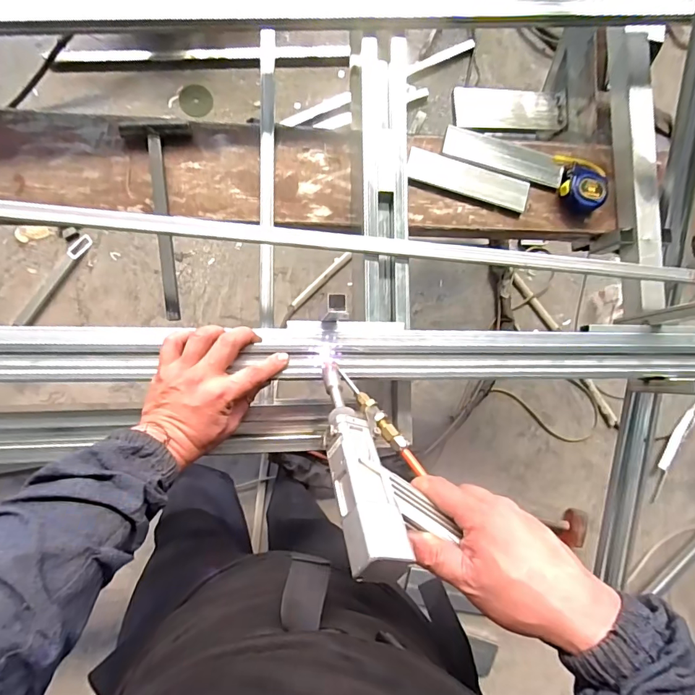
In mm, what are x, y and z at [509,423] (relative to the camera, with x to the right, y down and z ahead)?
(511, 238, 1389)

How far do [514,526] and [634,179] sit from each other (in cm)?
62.9

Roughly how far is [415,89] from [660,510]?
157.2 cm

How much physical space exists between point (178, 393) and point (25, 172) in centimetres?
42.0

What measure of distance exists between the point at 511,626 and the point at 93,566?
304 millimetres

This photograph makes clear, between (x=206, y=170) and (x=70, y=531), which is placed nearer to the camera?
(x=70, y=531)

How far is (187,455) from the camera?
43.9 cm

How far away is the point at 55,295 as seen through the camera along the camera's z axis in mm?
1207

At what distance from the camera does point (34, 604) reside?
0.934ft

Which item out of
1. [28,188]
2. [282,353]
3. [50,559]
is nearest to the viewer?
[50,559]

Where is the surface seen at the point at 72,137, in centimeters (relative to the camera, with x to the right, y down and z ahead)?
(-38.2, -29.1, 61.3)

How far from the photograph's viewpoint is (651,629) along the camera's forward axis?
0.29 m

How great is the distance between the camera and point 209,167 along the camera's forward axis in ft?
2.10

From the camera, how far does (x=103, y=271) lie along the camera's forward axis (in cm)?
124.4

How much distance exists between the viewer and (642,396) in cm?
91.5

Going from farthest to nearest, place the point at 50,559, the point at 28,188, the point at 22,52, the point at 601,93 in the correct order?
the point at 22,52 > the point at 601,93 > the point at 28,188 > the point at 50,559

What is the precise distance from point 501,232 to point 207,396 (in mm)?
532

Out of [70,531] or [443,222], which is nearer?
[70,531]

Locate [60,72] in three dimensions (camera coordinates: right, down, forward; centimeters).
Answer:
(-77.2, -73.9, 118.7)

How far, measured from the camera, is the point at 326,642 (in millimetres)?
292

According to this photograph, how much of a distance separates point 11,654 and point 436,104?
61.24 inches

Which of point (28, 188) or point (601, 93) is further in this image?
point (601, 93)

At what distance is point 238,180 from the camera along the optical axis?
2.119ft
